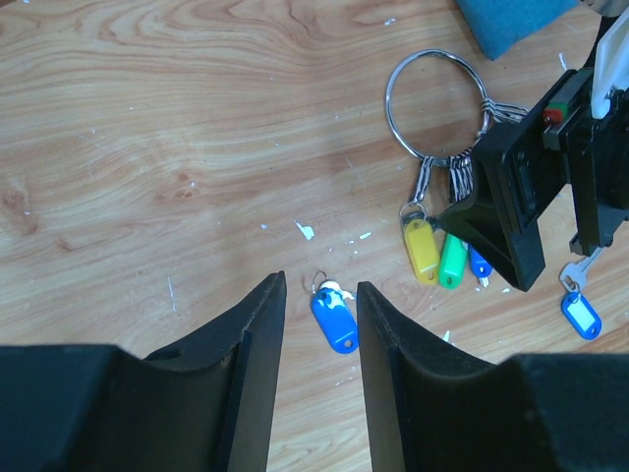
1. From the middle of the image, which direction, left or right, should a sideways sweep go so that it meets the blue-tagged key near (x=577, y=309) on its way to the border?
Right.
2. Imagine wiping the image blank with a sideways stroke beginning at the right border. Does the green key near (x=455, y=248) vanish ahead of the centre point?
Yes.
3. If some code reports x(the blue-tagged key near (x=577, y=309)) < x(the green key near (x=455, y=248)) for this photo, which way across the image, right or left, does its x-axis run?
Left.
